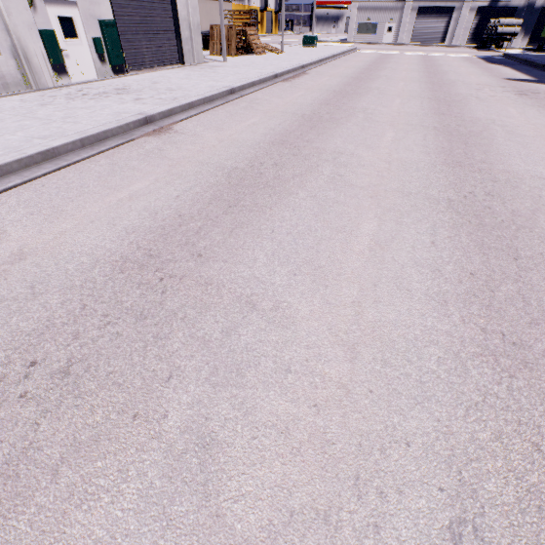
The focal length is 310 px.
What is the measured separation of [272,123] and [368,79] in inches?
430

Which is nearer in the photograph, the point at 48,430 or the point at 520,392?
the point at 48,430

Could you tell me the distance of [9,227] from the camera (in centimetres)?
411

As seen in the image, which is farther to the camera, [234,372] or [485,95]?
[485,95]

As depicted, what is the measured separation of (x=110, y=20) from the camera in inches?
527

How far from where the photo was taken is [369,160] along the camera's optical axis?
644cm

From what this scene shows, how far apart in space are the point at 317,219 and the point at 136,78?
519 inches

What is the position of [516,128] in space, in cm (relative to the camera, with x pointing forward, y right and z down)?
(878, 683, -403)

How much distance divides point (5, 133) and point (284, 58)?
21587 mm

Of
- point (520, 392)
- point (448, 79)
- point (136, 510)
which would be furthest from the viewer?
point (448, 79)

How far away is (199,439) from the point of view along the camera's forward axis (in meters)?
2.03

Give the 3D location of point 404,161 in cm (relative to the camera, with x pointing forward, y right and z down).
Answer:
(642, 270, -227)

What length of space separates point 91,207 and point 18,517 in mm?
3916

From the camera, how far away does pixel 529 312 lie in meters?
3.01

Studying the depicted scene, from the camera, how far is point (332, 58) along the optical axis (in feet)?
83.4

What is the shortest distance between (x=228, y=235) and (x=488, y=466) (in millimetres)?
3323

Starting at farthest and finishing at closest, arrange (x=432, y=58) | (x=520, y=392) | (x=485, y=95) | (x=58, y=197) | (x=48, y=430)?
(x=432, y=58) > (x=485, y=95) > (x=58, y=197) > (x=520, y=392) > (x=48, y=430)

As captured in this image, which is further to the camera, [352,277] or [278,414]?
[352,277]

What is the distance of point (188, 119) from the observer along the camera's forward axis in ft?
29.3

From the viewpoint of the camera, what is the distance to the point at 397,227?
427cm

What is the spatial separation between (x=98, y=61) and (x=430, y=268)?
16.2m

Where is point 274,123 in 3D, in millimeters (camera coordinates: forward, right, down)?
(8741, 57, -4131)

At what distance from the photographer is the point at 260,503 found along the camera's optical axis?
1760mm
